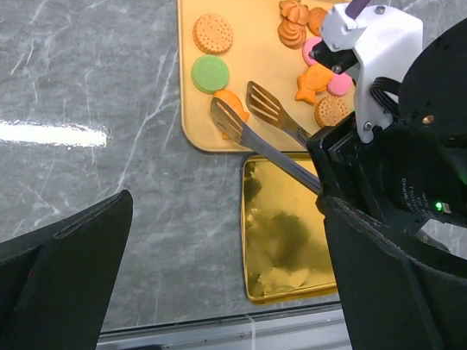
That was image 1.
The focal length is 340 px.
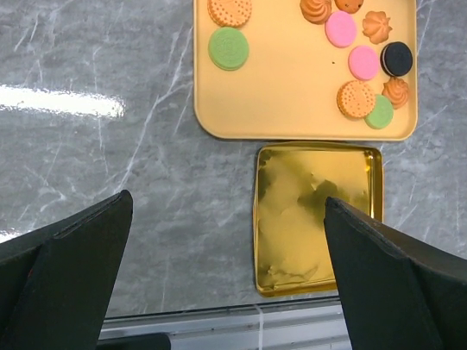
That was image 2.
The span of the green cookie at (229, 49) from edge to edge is two inches.
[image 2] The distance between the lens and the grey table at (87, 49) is thirteen inches.
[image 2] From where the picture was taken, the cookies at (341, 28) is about sixteen inches away.
